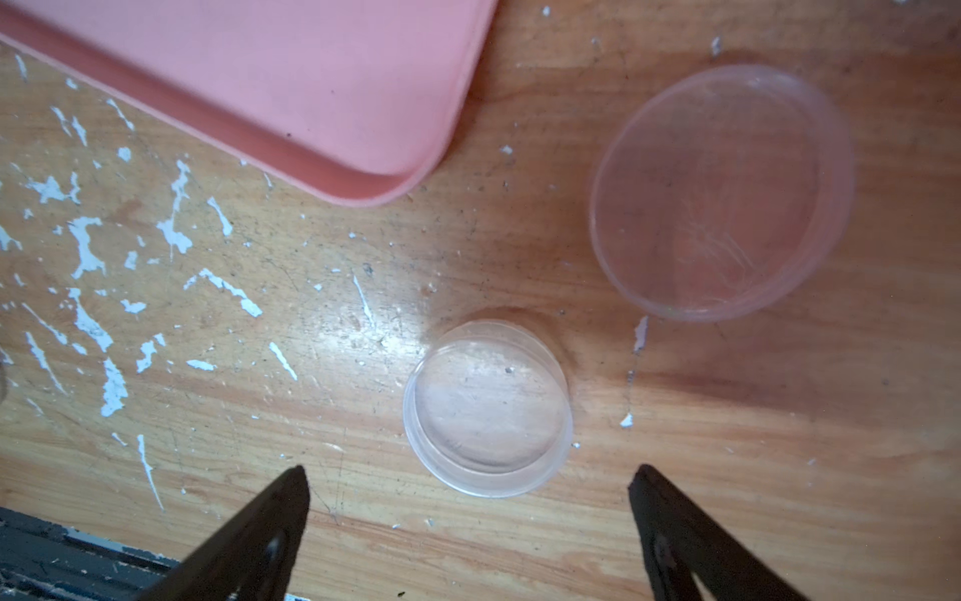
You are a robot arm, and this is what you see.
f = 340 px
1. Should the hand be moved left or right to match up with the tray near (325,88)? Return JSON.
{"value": "left"}
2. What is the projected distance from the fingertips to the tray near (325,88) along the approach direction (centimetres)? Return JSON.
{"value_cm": 6.7}
